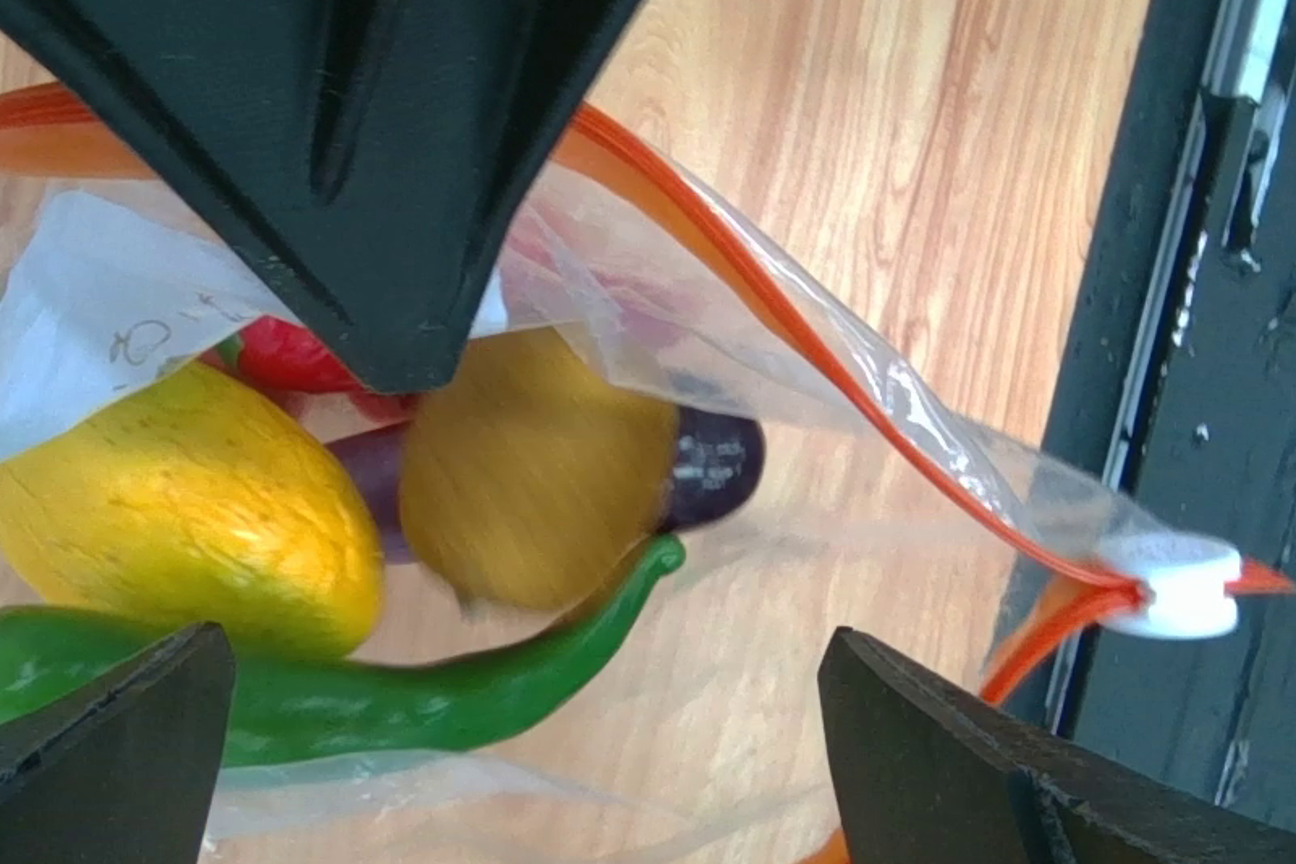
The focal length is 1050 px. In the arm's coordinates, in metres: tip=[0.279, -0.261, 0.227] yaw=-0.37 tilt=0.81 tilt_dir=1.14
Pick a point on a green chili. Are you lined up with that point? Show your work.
Green chili: pixel (313, 707)
Where the gripper would land if it went straight down: (495, 545)
Gap right in the picture: about -0.039 m
Gap up in the picture: about -0.021 m
Picture right, in the arm's axes = (cos(yaw), sin(yaw)) = (cos(-0.37), sin(-0.37)) = (0.932, -0.362)
Picture up, in the arm's axes = (-sin(yaw), cos(yaw)) = (0.362, 0.932)
Move = gap right * picture right + gap up * picture up = -0.039 * (0.932, -0.362) + (-0.021) * (0.362, 0.932) = (-0.044, -0.005) m
Goal = tip + move = (0.279, -0.261) + (-0.044, -0.005) = (0.235, -0.266) m
Length of the move = sqrt((-0.044)^2 + (-0.005)^2) = 0.044 m
Lined up (within 0.02 m)? 0.044 >= 0.02, so no
